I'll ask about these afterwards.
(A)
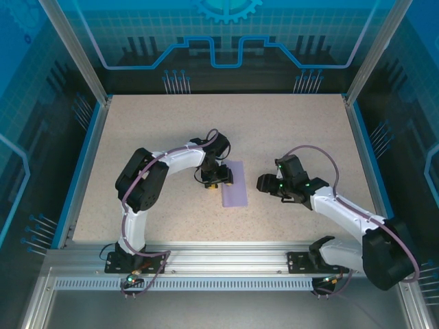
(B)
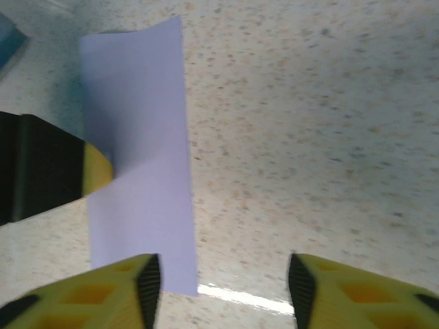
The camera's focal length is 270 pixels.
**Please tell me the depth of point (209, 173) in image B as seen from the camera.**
7.0 in

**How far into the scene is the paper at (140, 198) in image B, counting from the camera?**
8.1 in

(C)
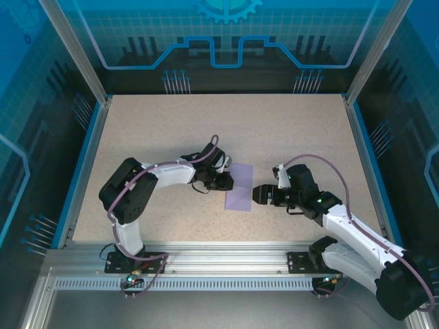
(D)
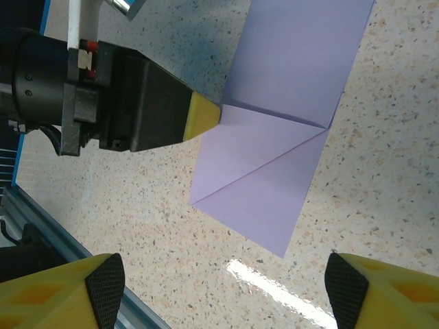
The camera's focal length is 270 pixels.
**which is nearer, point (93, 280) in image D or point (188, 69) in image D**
point (93, 280) in image D

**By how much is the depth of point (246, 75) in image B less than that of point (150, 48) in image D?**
6.0 in

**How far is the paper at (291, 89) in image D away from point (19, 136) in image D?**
27.6 in

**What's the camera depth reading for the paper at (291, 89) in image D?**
7.8 in

